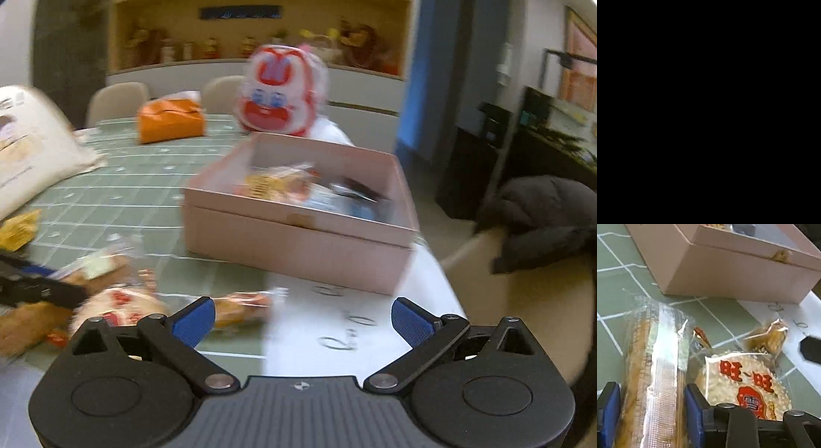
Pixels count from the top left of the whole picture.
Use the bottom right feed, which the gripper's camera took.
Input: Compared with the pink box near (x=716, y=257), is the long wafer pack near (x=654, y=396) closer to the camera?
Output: yep
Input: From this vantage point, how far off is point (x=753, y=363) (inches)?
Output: 7.5
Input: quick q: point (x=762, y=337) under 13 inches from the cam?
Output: yep
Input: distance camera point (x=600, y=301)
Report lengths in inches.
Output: 8.3
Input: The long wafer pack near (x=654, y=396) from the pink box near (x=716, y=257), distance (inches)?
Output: 5.9
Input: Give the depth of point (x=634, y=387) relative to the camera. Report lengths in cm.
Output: 13.2
